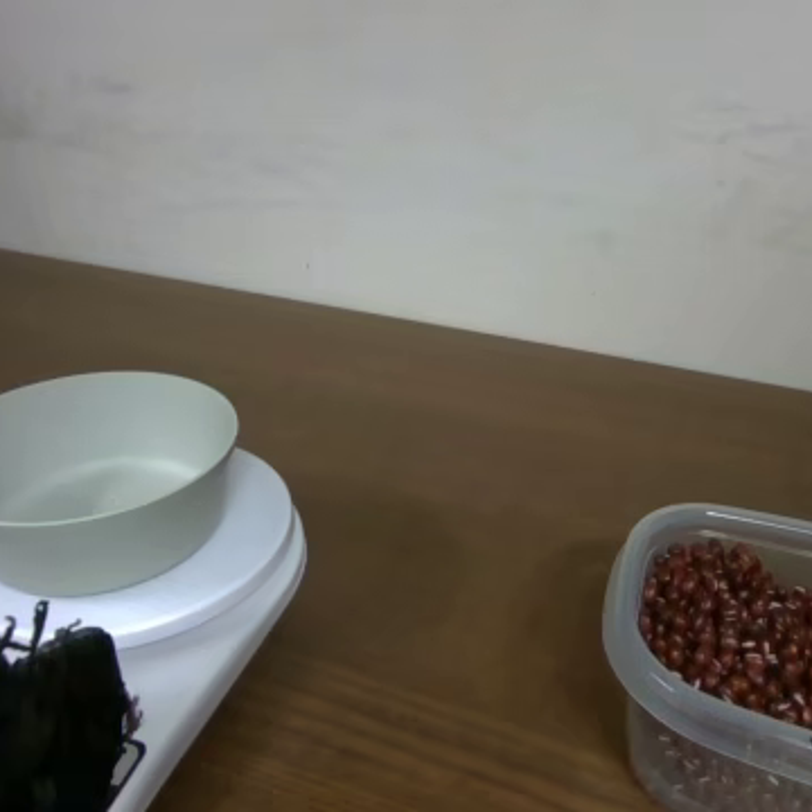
Query: Tell me how far the end effector's fingertips are from the white bowl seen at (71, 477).
[a] 0.153 m [b] 0.322 m
Result: b
Query: Is the white scale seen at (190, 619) located on the left relative to the gripper in this image?
[a] No [b] Yes
Result: b
Query: Would the white scale remain out ahead of the end effector after it moves 0.3 m forward?
[a] Yes [b] No
Result: b
